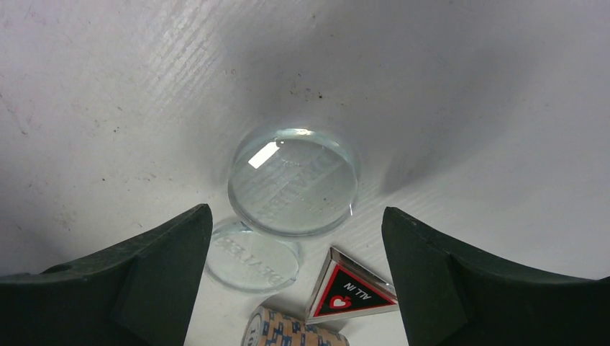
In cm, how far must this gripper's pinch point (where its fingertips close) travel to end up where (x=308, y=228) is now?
2.8

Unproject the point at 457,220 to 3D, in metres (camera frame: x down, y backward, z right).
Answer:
(0.026, -0.168, 0.084)

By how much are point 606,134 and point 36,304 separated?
0.202 meters

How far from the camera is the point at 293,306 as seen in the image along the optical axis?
0.217m

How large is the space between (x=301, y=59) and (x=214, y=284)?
0.155 m

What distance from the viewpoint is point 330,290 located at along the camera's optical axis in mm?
195

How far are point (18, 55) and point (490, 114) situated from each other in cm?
19.6

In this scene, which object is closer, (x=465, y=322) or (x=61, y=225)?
(x=465, y=322)

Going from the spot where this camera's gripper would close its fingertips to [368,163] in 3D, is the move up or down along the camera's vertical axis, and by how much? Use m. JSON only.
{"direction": "up", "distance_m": 0.023}

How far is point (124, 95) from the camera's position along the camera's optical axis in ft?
0.433

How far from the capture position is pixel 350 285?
19.1 centimetres

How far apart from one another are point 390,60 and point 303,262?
0.410ft

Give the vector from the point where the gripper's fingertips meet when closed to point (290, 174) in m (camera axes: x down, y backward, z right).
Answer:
(-0.017, -0.003, -0.003)

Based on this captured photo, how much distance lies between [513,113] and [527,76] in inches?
0.63

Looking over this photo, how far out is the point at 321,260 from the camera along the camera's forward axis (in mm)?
189

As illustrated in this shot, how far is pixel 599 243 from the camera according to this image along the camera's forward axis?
175 mm

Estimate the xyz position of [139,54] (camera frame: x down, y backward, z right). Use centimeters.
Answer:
(-4.6, -12.2, -6.4)

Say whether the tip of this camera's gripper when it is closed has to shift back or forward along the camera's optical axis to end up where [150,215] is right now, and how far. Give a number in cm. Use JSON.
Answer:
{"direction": "forward", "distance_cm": 2.2}

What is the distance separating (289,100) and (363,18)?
4.2 centimetres

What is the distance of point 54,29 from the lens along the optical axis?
118 mm

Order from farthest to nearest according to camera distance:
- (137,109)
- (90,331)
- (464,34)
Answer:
(137,109) → (464,34) → (90,331)

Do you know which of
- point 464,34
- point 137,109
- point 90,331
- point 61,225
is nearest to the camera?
point 90,331

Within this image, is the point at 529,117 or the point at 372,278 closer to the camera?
the point at 529,117

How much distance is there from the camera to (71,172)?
0.156m

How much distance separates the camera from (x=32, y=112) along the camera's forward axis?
0.137 m

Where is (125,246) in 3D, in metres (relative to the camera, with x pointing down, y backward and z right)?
(0.022, -0.092, -0.052)

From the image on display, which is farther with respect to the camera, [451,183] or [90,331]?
[451,183]
